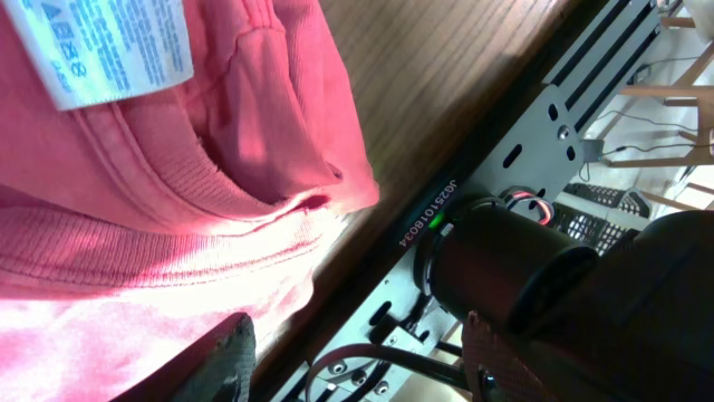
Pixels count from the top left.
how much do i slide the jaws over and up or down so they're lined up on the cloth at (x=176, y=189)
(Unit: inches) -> Left: 2.0 in; up: 1.2 in.
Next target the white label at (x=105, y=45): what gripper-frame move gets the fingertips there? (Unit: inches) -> Left: 2.3 in; up: 2.7 in; forward: 0.8 in.
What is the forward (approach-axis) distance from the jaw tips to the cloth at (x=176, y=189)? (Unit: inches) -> 0.8 in.
